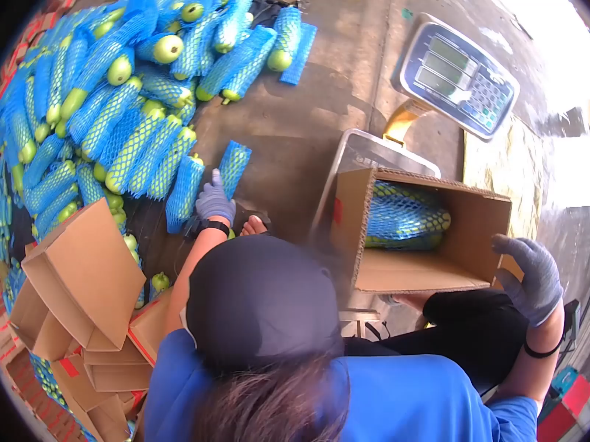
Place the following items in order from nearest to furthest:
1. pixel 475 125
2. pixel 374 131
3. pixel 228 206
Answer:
pixel 475 125 → pixel 228 206 → pixel 374 131

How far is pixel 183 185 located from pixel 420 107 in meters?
0.621

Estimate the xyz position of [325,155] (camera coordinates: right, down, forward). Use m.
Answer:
(0.082, -0.180, 0.599)

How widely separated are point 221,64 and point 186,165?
288 millimetres

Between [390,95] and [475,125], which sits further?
[390,95]

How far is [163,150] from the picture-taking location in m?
0.513

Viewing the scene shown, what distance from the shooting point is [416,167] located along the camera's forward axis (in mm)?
522

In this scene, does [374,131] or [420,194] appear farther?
[374,131]

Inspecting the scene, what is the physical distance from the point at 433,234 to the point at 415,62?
0.365 metres

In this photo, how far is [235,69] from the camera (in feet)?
1.624

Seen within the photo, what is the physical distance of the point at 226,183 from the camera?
567mm

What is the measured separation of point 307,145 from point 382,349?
0.537 m

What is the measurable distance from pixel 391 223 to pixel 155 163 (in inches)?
23.55

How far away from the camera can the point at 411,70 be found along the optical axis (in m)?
0.270

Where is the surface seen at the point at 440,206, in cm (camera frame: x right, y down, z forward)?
(34.5, -3.7, 45.7)

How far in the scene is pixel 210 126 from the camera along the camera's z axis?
59.0 centimetres

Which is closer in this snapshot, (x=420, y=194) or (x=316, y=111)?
(x=420, y=194)

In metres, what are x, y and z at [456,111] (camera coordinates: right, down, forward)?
(0.283, -0.199, 0.291)

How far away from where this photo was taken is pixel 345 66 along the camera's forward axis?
55.6cm

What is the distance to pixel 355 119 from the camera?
0.584 meters

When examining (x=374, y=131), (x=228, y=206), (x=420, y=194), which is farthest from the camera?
(x=374, y=131)

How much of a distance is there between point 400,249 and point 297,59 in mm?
602

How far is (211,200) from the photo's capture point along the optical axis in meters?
0.520
